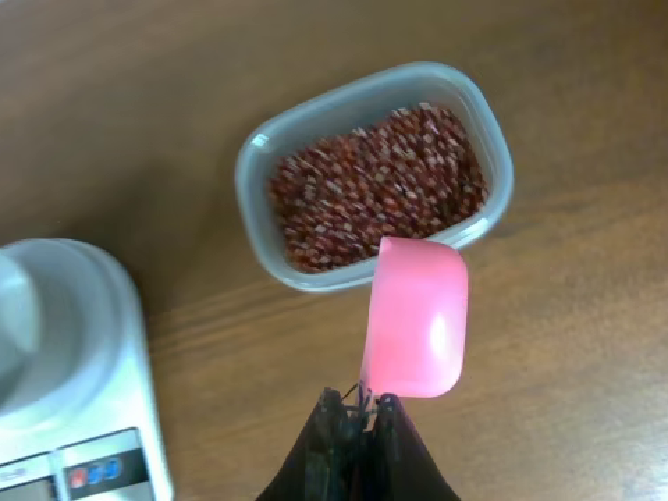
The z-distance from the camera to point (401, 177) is 29.2 centimeters.
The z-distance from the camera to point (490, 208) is 24.9 centimeters.
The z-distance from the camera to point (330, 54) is 38.1 centimeters.
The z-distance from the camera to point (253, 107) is 38.9 centimeters.
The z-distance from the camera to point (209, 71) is 41.0 centimeters.
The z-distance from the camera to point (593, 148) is 30.9 centimeters.
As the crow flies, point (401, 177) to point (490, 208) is 6.6 centimeters.
